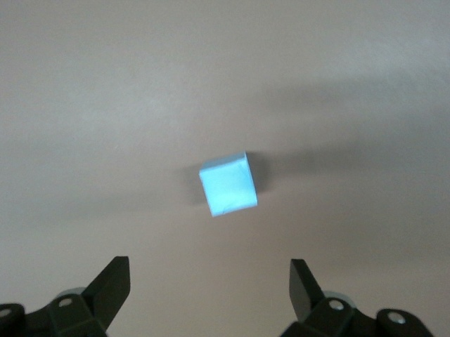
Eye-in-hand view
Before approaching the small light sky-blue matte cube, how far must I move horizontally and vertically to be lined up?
Translate 0.9 cm right and 4.1 cm up.
